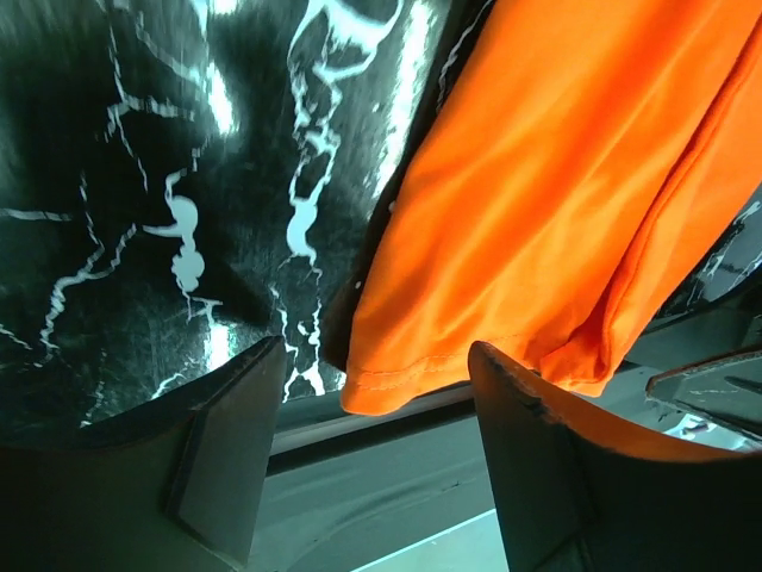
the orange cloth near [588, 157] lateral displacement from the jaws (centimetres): right 7.3
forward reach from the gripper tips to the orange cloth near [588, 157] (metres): 0.058
